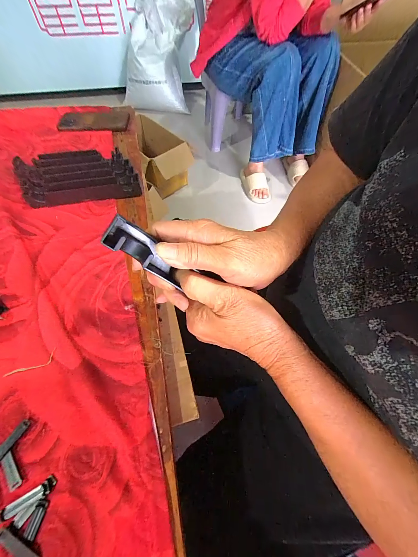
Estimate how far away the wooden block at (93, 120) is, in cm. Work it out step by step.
Edge pixels: (59, 120), (129, 120)
True span ≈ 17.5 cm
Span in the image = 129 − 59 = 70 px
Focal length ≈ 230 px
Distance = focal length × true span / span in the image = 230 × 17.5 / 70 = 57.5 cm
